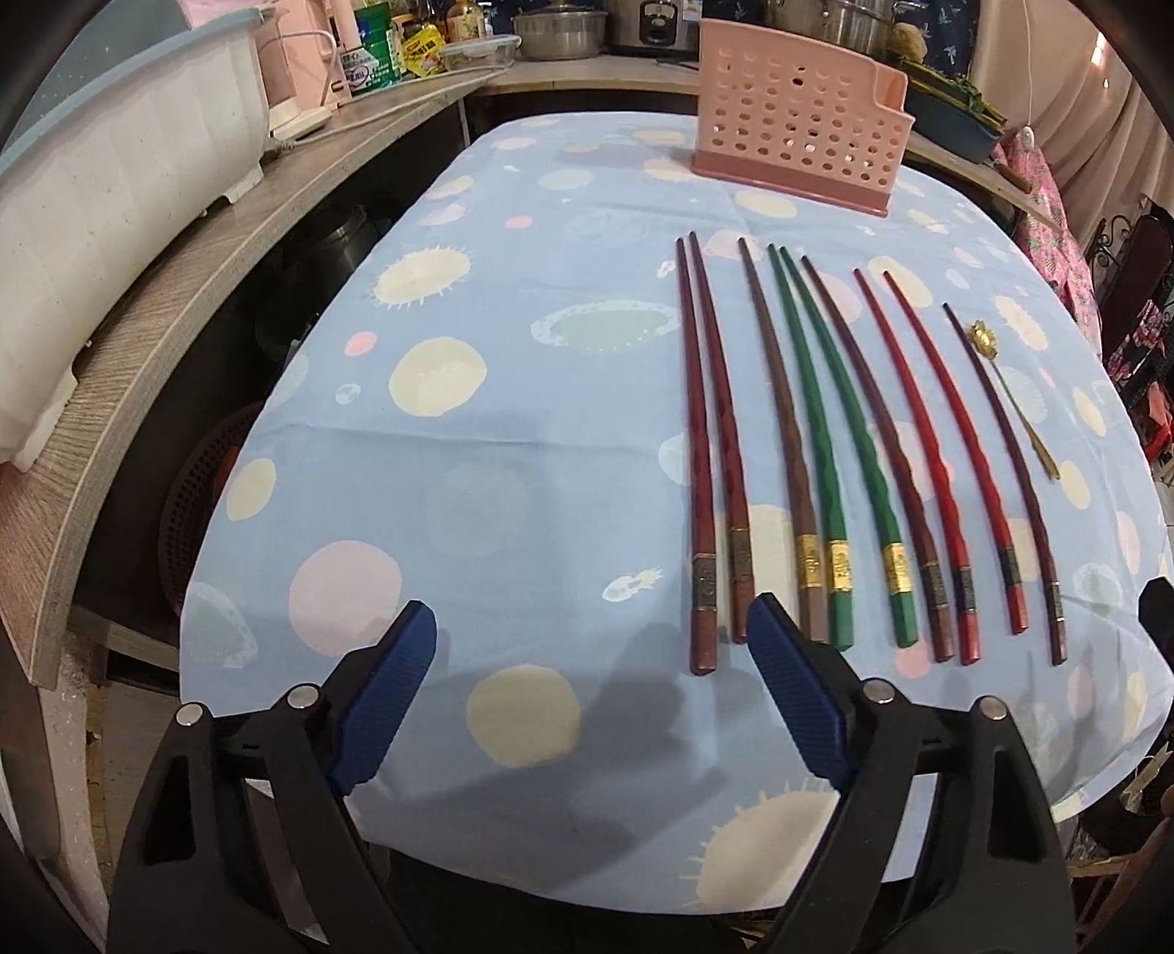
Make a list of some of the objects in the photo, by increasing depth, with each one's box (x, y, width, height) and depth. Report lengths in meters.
green chopstick: [775, 247, 143, 401], 0.137 m
brown wooden chopstick: [676, 238, 42, 438], 0.138 m
green chopstick: [769, 245, 85, 406], 0.139 m
brown wooden chopstick: [739, 238, 90, 405], 0.139 m
brown wooden chopstick: [689, 232, 65, 412], 0.143 m
stainless steel pot: [283, 202, 97, 112], 0.422 m

